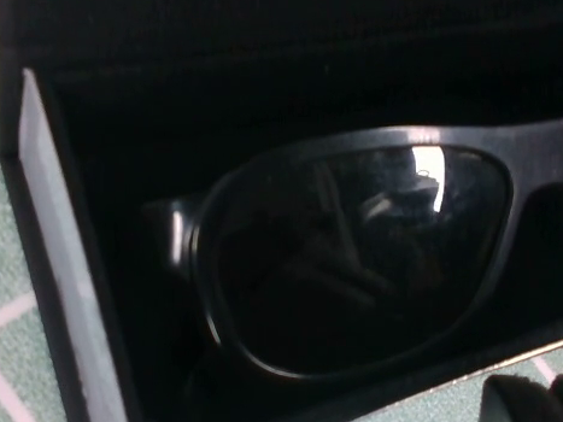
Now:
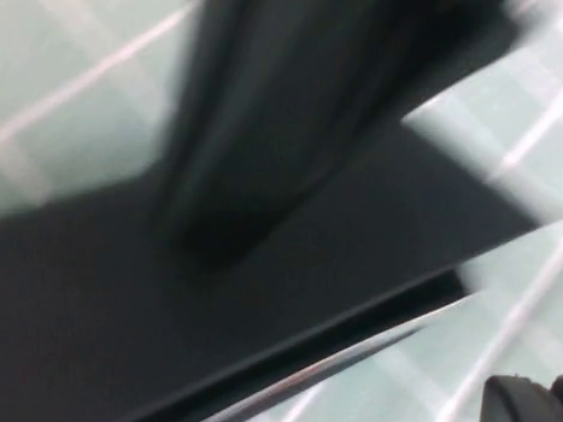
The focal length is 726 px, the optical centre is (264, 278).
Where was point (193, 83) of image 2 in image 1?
moved
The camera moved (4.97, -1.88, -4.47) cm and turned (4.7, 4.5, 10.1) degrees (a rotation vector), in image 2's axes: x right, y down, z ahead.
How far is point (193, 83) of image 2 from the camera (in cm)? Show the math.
Same point in image 1: it moved, so can't triangulate
Estimated depth: about 12.5 cm
